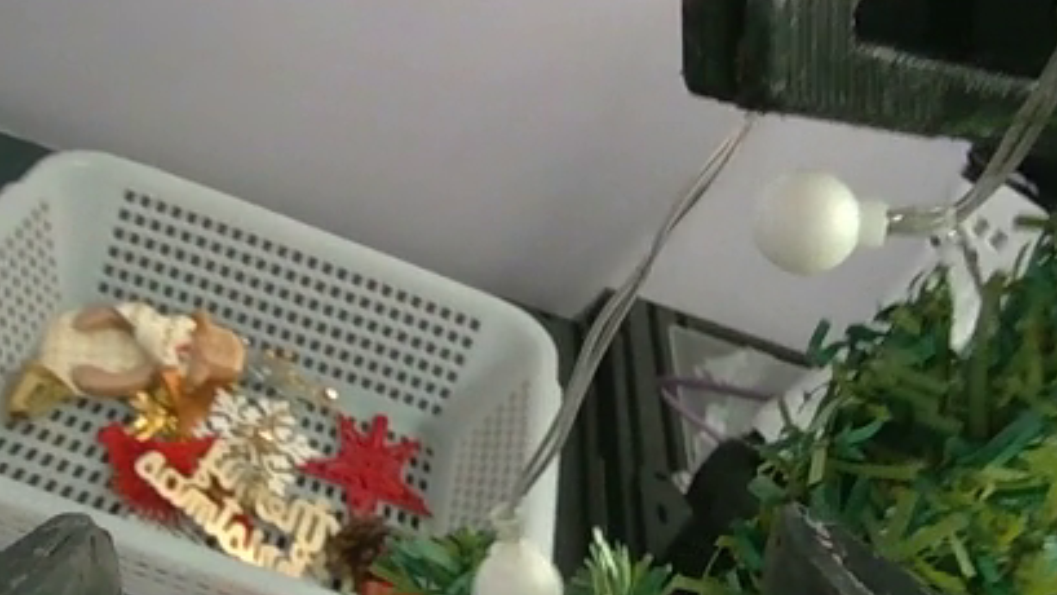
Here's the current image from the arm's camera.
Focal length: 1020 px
Could you tell me how long the white bulb seen at (815,221) is in the real world? Roughly is fine.
2cm

Which is the more distant of the white bulb seen at (815,221) and the white basket seen at (414,345)?
the white basket

